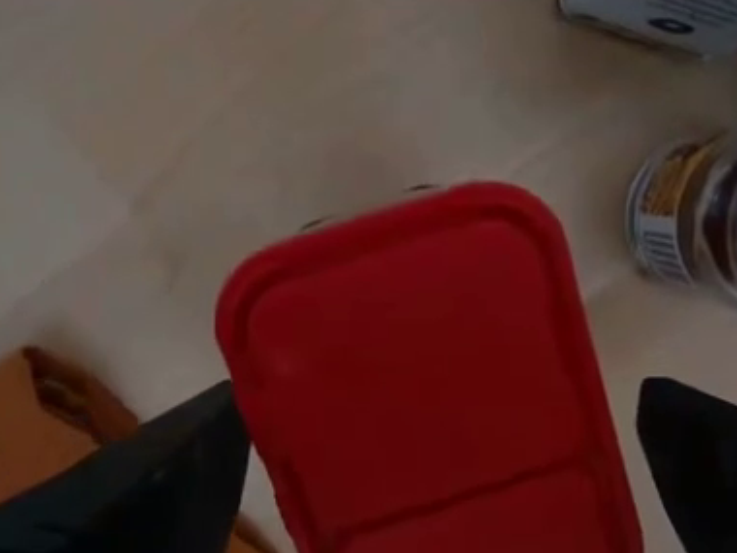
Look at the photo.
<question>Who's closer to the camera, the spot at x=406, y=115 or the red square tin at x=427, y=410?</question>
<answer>the red square tin at x=427, y=410</answer>
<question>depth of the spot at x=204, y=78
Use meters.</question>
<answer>about 0.157 m</answer>
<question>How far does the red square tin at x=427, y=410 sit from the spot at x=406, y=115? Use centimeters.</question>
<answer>about 9.6 cm</answer>
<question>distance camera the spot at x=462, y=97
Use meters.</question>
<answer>about 0.157 m</answer>
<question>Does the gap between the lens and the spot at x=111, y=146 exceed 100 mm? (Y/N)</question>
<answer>Y</answer>
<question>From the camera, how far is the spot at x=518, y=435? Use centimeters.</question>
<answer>about 8.2 cm</answer>
